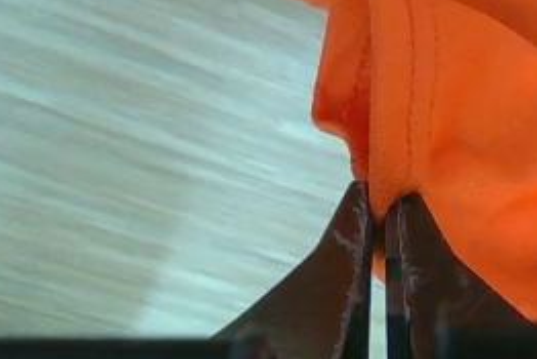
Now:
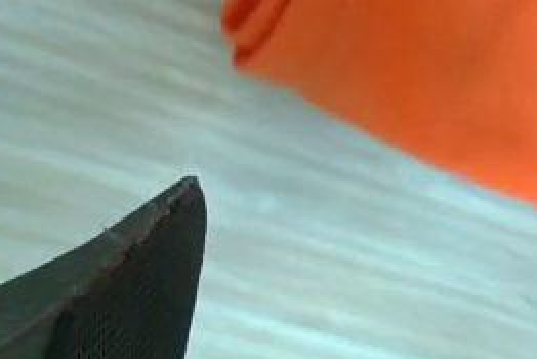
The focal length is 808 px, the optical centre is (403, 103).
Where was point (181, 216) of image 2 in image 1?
on the gripper
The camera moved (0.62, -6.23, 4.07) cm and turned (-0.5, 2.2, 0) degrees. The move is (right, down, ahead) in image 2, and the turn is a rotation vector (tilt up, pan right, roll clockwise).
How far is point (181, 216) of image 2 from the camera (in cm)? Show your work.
Same point in image 1: it moves with the camera, so can't triangulate
Depth ~ 13.1 cm
